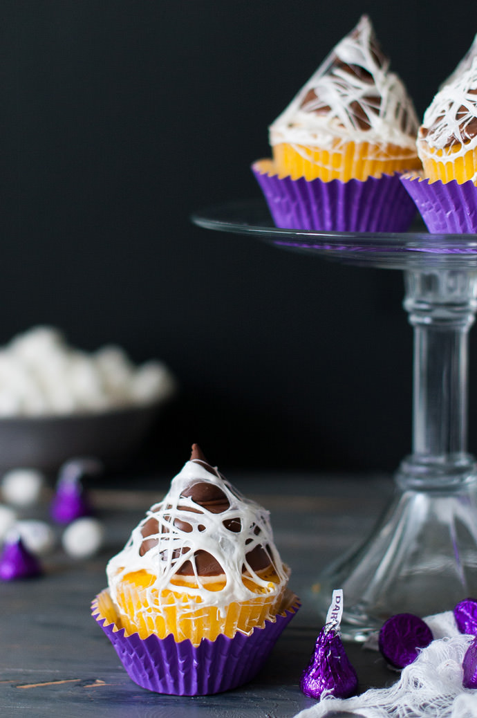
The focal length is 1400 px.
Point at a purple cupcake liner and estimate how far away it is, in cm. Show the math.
Position in the image: (195, 660)
Endpoints: (120, 660), (268, 654)
Apparent span = √((268 − 120)² + (660 − 654)²) = 148 px
Physical span ≈ 5.2 cm
Depth = focal length × physical span / apparent span = 1400 × 5.2 / 148 = 49.2 cm
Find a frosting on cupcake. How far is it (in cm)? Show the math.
Position in the image: (203, 541)
Endpoints: (131, 536), (274, 546)
Apparent span = √((274 − 131)² + (546 − 536)²) = 143 px
Physical span ≈ 5.0 cm
Depth = focal length × physical span / apparent span = 1400 × 5.0 / 143 = 49.0 cm
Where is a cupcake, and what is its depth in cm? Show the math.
Position in the image: (196, 588)
Endpoints: (175, 692), (218, 472)
Apparent span = √((218 − 175)² + (692 − 472)²) = 224 px
Physical span ≈ 7.8 cm
Depth = focal length × physical span / apparent span = 1400 × 7.8 / 224 = 48.8 cm
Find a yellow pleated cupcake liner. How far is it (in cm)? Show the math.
Position in the image: (192, 609)
Endpoints: (119, 609), (277, 609)
Apparent span = 277 − 119 = 158 px
Physical span ≈ 5.5 cm
Depth = focal length × physical span / apparent span = 1400 × 5.5 / 158 = 48.7 cm
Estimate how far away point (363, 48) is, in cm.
55.9
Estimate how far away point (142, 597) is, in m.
0.485
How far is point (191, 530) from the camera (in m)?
0.488
